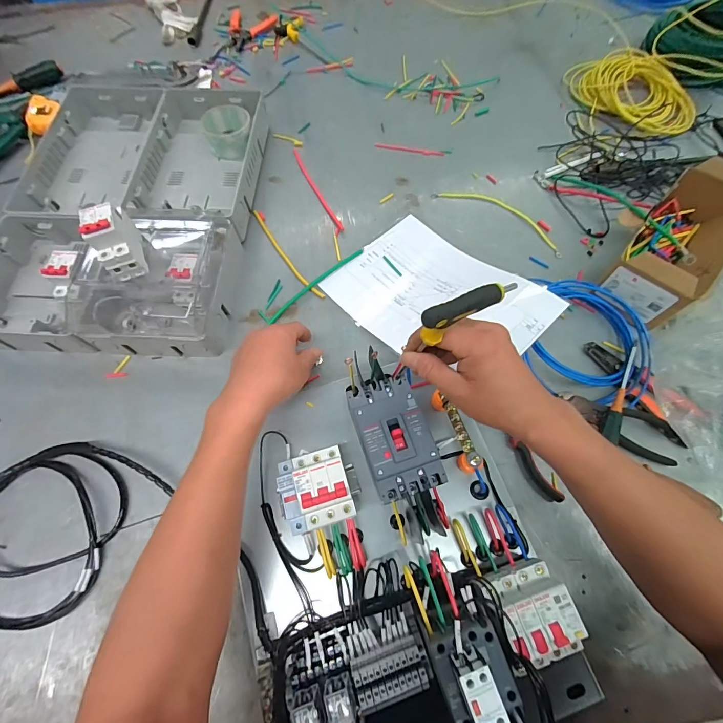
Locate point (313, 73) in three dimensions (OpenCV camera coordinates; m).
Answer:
(-0.102, -0.606, 0.758)

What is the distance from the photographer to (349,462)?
449mm

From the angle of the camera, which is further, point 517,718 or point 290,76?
point 290,76

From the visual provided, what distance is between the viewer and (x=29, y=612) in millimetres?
404

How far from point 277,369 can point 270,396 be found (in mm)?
27

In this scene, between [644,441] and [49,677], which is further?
[644,441]

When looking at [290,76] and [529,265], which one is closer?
[529,265]

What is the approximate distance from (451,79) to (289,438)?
0.794m

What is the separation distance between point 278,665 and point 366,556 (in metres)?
0.130

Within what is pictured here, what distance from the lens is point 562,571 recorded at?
0.414 meters

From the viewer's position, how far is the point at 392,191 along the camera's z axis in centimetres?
62.0

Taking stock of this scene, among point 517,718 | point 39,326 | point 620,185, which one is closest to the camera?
point 517,718

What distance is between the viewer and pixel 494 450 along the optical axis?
461 millimetres

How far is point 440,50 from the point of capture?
2.593 ft

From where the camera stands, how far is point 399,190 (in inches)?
24.82

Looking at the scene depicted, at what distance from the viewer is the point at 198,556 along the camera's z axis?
0.291m

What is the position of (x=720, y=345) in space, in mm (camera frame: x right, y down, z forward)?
(377, -16, 378)

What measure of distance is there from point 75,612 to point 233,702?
7.92 inches

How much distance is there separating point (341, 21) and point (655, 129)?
0.715 meters

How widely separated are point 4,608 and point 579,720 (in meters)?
0.631

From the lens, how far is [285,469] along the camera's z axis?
406 mm

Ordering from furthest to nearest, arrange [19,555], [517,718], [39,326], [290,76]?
[290,76] → [39,326] → [19,555] → [517,718]

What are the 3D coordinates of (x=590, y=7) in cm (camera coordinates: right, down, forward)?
(51.9, -80.1, 81.7)
